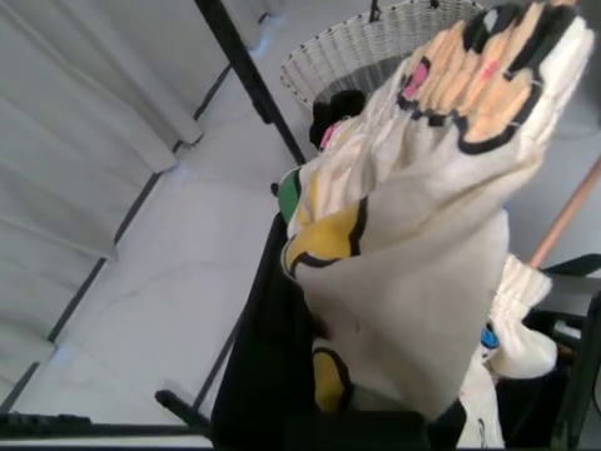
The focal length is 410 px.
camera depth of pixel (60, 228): 1.26 meters
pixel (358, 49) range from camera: 1.02 meters
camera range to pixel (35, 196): 1.20 meters
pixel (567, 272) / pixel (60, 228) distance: 1.36 meters
